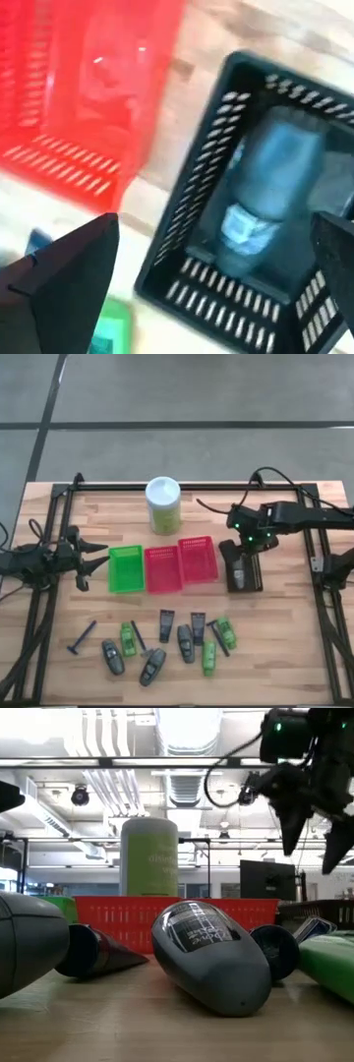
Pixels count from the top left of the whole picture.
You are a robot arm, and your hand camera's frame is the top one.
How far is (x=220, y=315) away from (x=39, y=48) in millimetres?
215

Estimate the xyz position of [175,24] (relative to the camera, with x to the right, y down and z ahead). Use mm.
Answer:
(-1, -94, 197)

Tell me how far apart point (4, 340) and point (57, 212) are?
0.233 metres

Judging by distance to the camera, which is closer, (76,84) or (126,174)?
(126,174)

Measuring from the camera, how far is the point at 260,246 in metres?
0.189

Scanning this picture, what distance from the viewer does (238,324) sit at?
199mm

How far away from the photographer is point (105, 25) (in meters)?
0.213

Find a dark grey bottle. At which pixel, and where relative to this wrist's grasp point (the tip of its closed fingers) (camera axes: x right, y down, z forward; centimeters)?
[269,192], offset (3.2, -1.0, 5.7)

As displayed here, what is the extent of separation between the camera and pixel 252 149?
167 millimetres

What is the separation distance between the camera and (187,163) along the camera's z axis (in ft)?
0.536

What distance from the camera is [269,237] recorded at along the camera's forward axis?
7.27 inches

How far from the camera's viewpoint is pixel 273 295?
0.732ft

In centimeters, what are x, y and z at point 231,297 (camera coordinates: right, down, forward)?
(3.7, 8.1, 21.5)

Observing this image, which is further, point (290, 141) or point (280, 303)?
point (280, 303)

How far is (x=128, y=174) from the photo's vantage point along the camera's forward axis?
0.590 ft

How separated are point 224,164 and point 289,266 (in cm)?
8.3

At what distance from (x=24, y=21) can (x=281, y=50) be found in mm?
162

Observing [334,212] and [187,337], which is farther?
[187,337]
